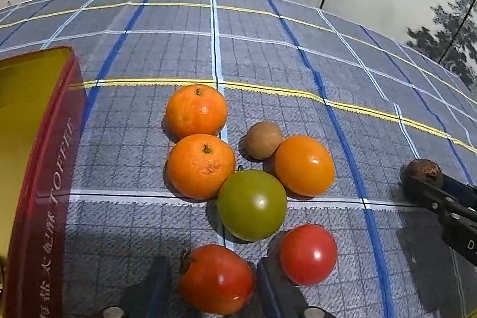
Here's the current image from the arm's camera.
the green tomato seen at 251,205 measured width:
3 centimetres
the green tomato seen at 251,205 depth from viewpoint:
12 centimetres
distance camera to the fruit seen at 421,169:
17 centimetres
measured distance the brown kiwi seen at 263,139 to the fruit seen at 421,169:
14 centimetres
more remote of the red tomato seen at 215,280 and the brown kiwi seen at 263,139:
the brown kiwi
